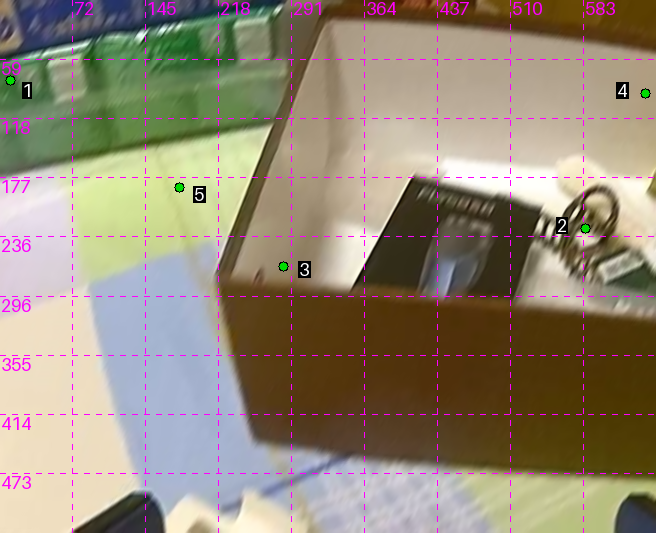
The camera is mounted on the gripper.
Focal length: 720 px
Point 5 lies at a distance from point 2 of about 267 mm.
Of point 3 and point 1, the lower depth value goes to point 3.
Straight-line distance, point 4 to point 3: 258 mm.
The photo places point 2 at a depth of 428 mm.
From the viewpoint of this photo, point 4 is 424 mm away.
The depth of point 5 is 483 mm.
